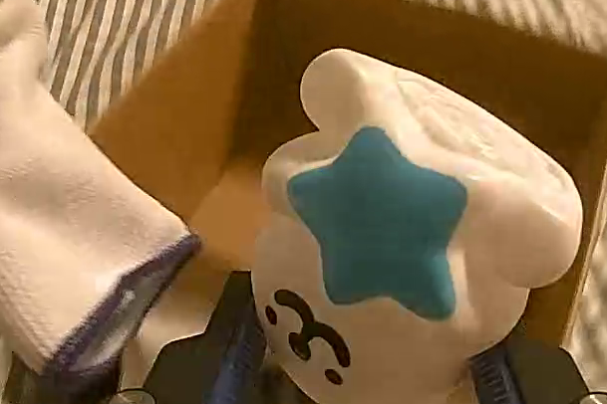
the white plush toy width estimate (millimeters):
44
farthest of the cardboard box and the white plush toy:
cardboard box
